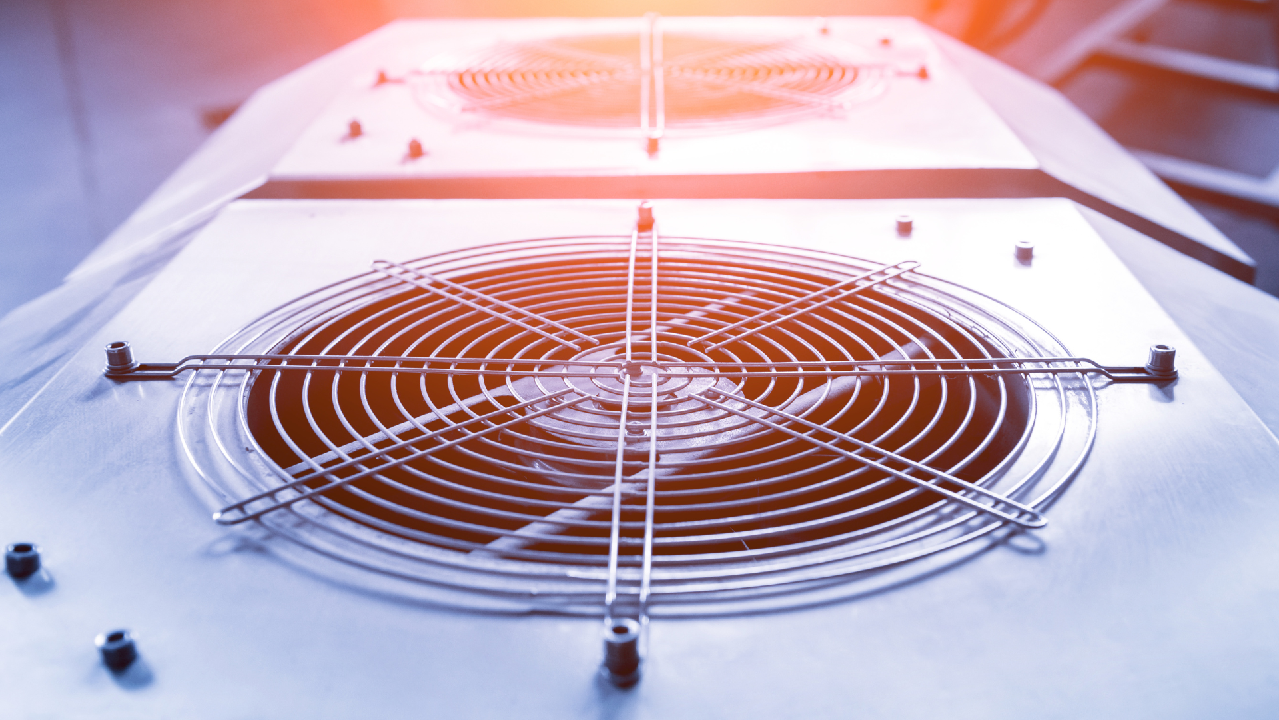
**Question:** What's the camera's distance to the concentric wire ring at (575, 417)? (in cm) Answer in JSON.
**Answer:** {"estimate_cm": 83.5}

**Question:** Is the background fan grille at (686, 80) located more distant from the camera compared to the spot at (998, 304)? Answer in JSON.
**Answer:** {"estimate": true}

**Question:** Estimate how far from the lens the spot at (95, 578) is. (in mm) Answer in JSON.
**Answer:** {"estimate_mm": 638}

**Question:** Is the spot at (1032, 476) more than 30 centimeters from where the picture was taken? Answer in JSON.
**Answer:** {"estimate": true}

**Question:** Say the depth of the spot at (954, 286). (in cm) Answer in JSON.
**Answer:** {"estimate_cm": 86.4}

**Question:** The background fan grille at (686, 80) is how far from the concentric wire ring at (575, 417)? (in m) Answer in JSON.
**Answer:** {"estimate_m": 0.541}

